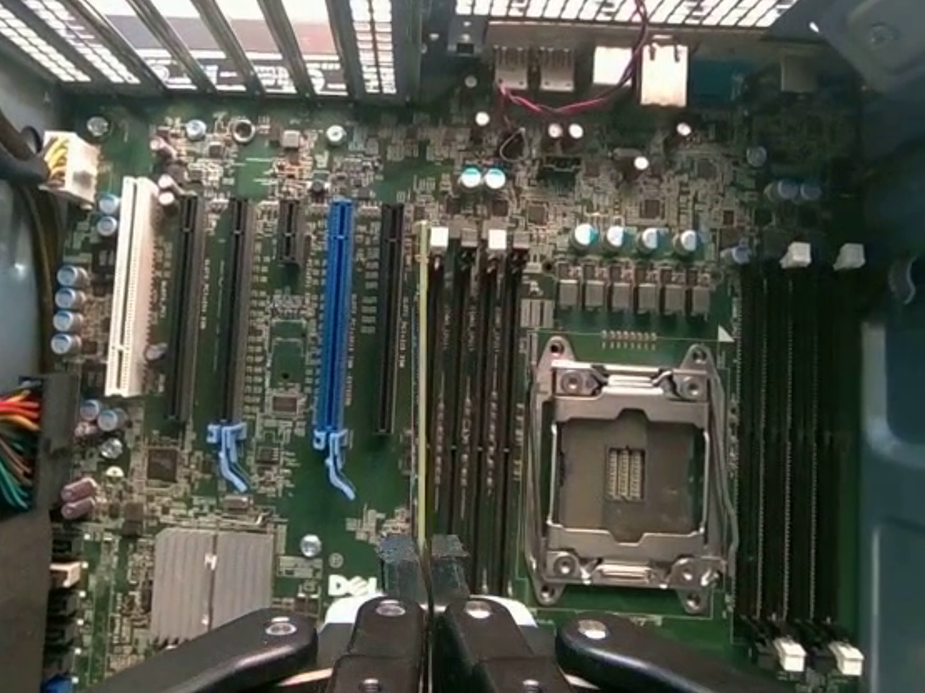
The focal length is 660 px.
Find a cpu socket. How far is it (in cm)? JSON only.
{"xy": [627, 462], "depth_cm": 25.4}
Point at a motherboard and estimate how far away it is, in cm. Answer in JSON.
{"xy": [352, 327], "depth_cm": 26.4}
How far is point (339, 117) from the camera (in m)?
0.271
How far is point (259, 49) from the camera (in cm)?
22.9
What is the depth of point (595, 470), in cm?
25.4
